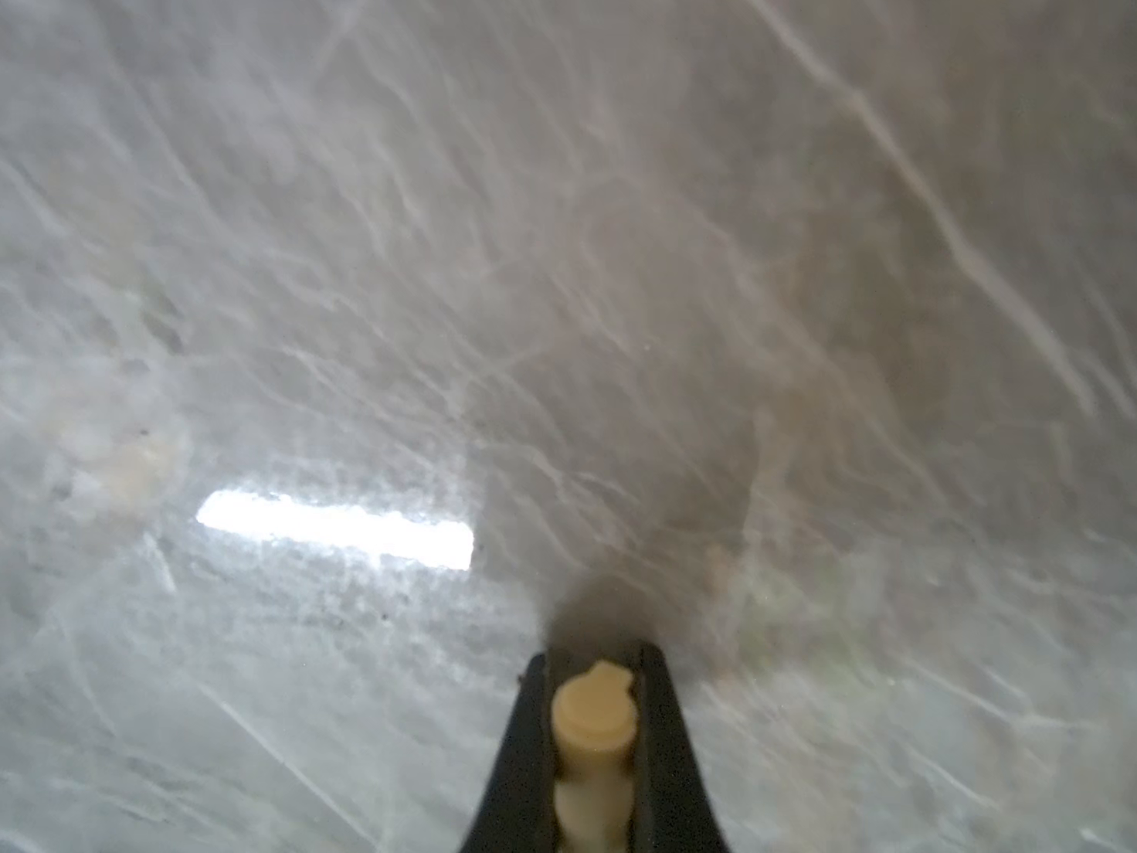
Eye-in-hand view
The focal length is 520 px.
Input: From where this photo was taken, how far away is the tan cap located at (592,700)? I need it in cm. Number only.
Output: 7.8
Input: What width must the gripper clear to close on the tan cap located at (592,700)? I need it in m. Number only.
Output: 0.012
